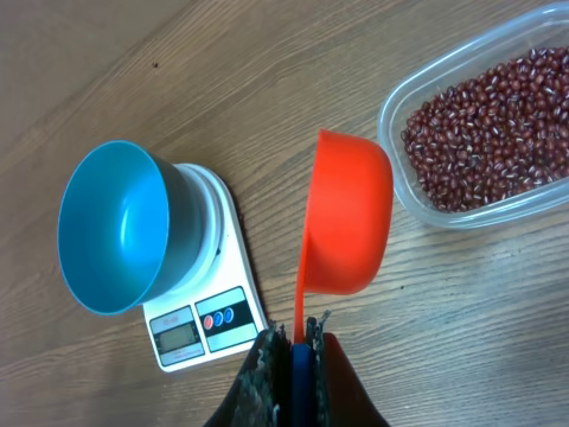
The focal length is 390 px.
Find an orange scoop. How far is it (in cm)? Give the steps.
Location: (345, 231)
Endpoints: (302, 235), (384, 247)
Size in the image = sqrt((384 - 302)^2 + (247 - 235)^2) = 83 px
True size: about 2.5 cm
Distance = focal length * true size / size in the image = 390 * 2.5 / 83 = 11.7 cm
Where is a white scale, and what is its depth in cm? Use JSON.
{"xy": [206, 318], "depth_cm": 40.6}
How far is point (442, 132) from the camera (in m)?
0.291
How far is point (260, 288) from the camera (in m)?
0.402
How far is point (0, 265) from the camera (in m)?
0.648
